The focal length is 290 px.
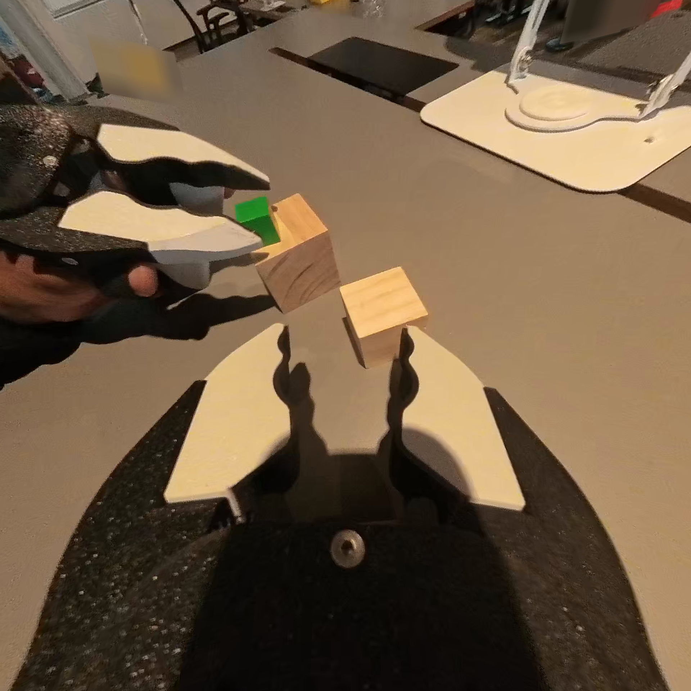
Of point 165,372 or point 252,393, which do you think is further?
point 165,372

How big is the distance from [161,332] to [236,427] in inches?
7.83

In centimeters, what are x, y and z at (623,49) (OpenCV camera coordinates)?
(117.0, -124.5, 122.0)

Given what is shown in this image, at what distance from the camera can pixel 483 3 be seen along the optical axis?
365.5cm

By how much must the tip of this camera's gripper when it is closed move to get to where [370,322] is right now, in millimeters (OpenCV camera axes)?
(14, -2, 12)

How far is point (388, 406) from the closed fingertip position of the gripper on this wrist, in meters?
0.060

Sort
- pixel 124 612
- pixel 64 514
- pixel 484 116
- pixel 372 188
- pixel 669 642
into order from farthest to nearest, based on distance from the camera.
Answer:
pixel 484 116
pixel 372 188
pixel 64 514
pixel 669 642
pixel 124 612

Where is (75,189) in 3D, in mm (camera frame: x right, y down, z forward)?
(-145, -84, 155)

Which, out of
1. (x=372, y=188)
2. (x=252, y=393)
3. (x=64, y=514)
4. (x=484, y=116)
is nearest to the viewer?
(x=252, y=393)

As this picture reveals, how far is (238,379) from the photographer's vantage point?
0.090 m

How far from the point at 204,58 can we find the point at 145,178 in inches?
26.07

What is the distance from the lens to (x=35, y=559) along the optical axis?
161mm

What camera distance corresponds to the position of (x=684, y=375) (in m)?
0.152

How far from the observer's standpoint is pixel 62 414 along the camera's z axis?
207 mm

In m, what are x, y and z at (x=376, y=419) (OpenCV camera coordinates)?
(0.018, 0.043, 0.168)

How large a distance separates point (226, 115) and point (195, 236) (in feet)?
1.320

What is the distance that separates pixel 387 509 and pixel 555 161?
0.998 ft

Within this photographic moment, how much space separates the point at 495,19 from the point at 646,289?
5251 millimetres

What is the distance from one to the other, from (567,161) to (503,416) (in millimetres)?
279

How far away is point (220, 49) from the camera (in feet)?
1.958

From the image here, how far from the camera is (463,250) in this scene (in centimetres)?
22.0

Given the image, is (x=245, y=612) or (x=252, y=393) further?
(x=252, y=393)

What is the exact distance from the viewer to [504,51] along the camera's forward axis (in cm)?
37.6

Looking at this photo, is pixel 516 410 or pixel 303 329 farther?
pixel 303 329

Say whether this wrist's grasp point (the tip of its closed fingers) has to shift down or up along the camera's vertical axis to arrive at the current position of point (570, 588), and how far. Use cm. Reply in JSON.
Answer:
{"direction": "down", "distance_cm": 5.0}

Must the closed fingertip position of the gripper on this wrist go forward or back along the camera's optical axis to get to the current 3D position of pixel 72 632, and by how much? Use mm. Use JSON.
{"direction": "back", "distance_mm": 101}

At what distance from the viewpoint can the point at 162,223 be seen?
14.9cm
